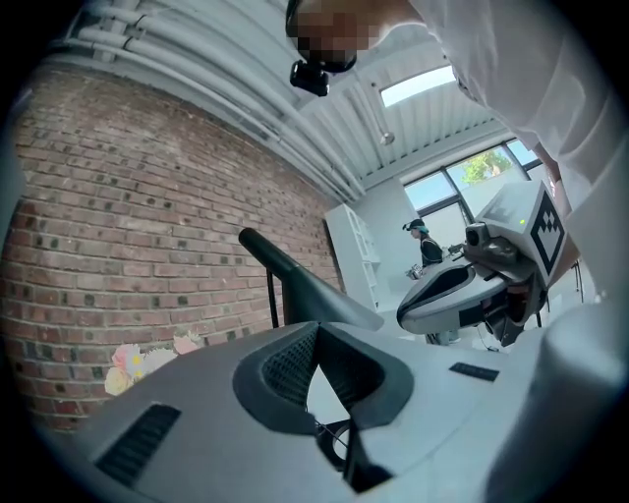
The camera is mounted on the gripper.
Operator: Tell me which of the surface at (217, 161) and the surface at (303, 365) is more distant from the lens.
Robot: the surface at (217, 161)
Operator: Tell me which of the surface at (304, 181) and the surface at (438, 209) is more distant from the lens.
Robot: the surface at (438, 209)
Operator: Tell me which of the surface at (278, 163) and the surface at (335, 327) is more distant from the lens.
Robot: the surface at (278, 163)
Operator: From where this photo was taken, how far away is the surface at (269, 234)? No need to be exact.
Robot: 961 mm
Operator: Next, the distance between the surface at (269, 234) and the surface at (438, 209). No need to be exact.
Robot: 2896 mm
